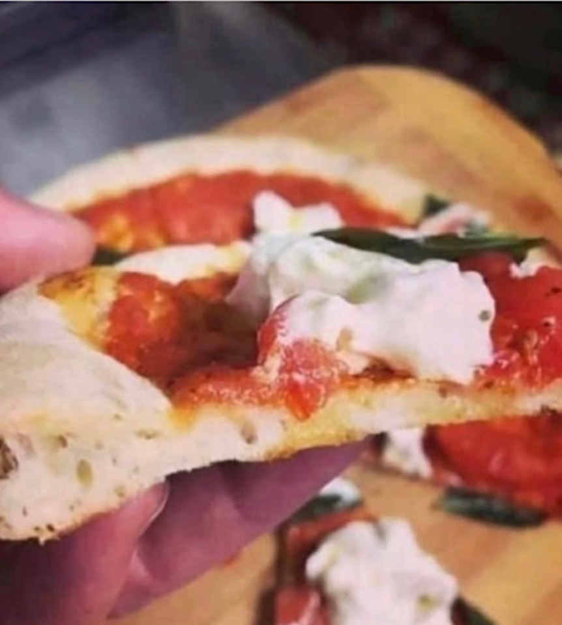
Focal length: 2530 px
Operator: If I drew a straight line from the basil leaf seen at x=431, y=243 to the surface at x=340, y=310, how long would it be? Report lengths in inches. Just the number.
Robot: 1.7
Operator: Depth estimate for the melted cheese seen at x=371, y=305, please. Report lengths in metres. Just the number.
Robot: 0.543
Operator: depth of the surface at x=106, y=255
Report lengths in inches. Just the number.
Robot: 26.5
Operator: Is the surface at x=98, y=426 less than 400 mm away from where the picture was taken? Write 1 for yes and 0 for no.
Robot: 0
